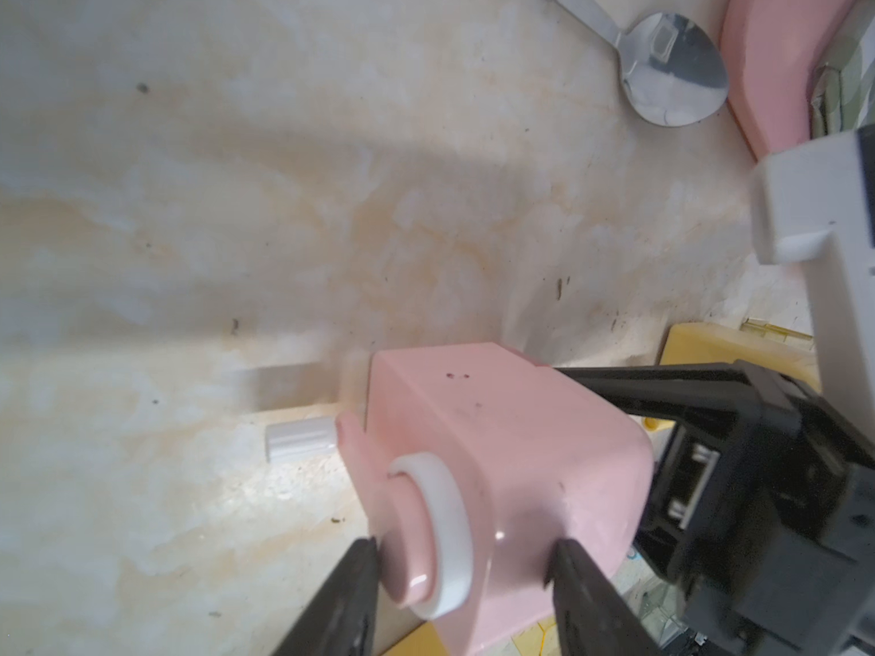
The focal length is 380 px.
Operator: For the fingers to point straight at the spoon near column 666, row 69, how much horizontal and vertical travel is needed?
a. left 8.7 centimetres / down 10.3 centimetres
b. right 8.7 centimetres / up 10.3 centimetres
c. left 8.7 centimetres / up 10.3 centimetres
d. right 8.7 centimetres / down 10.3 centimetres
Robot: b.
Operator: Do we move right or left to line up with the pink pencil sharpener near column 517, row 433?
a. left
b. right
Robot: b.
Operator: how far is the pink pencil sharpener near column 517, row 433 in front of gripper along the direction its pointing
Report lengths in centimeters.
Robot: 1.6 centimetres.
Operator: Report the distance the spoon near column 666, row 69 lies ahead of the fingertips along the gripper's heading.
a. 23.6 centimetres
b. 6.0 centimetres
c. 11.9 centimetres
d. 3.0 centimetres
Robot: c.
